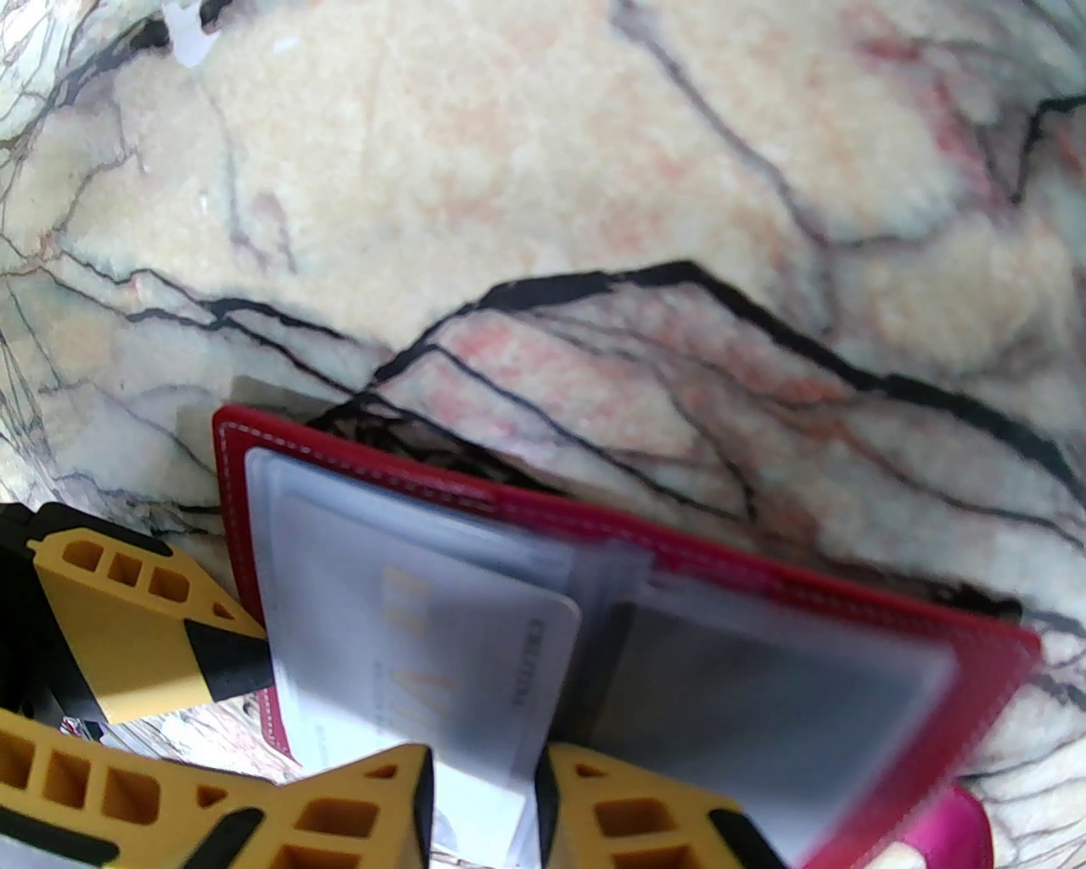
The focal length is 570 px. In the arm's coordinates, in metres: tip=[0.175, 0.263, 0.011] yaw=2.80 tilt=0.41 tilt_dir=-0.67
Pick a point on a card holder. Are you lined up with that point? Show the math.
Card holder: at (756, 584)
Going straight down, the gripper lands at: (503, 721)
Gap right in the image ~ 0.036 m
Gap up in the image ~ 0.034 m
Image right, in the arm's axes = (cos(yaw), sin(yaw)) = (cos(2.80), sin(2.80)) = (-0.942, 0.335)
Image up, in the arm's axes = (-sin(yaw), cos(yaw)) = (-0.335, -0.942)
Move = gap right * image right + gap up * image up = 0.036 * (-0.942, 0.335) + 0.034 * (-0.335, -0.942) = (-0.045, -0.020) m
Goal = tip + move = (0.175, 0.263) + (-0.045, -0.020) = (0.130, 0.243) m
Length of the move = sqrt((-0.045)**2 + (-0.020)**2) = 0.049 m
Lined up (within 0.02 m)? 0.049 >= 0.02, so no
